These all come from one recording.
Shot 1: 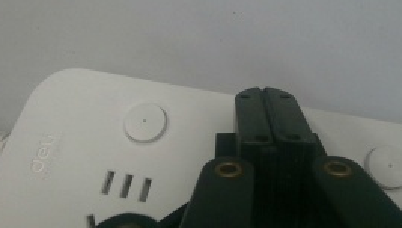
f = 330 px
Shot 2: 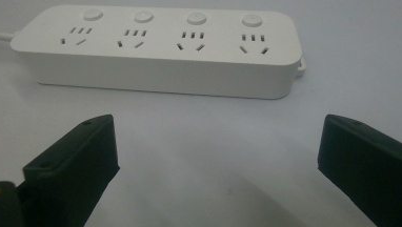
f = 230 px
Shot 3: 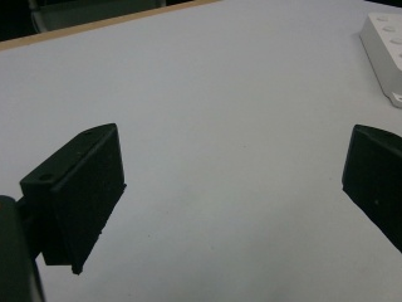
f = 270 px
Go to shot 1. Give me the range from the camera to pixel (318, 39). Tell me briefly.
The camera is 16.0 cm from pixel (318, 39).
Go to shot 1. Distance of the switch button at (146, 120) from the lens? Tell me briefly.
It's roughly 11.6 cm from the lens.
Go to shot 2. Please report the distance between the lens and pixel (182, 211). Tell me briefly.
Depth: 11.6 cm.
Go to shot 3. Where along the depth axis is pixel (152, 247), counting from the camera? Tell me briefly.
The depth is 15.9 cm.
